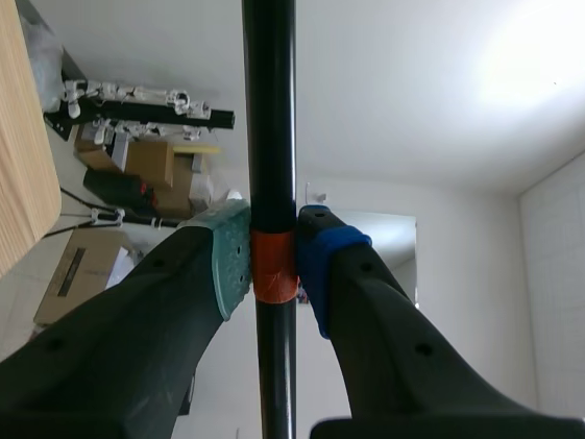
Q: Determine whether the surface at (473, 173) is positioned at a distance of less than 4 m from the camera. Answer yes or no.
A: Yes.
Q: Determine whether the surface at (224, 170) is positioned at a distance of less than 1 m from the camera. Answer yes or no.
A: No.
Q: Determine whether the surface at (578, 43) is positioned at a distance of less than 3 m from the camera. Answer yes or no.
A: Yes.
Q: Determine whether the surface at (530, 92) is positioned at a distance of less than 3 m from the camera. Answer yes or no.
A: Yes.
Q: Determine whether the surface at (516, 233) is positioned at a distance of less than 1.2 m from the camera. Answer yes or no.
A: No.
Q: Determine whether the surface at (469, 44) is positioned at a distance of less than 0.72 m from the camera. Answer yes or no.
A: No.
